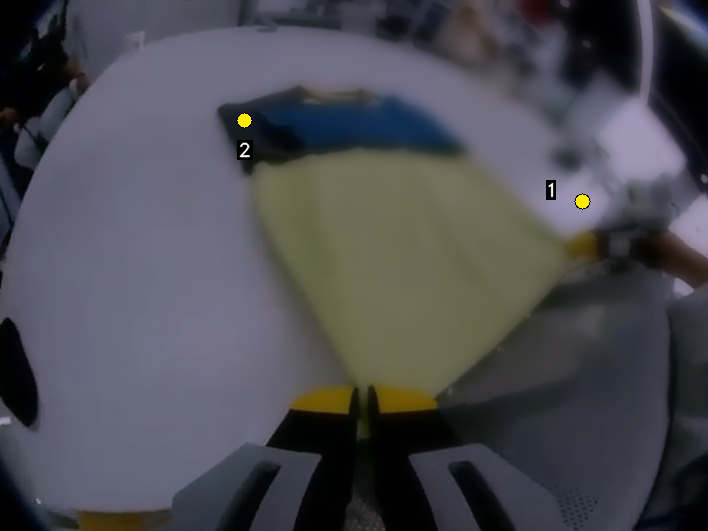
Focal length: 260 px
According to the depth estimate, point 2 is 26.9 centimeters from the camera.
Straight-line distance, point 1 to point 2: 96.8 centimeters.
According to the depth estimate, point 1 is 61.0 centimeters from the camera.
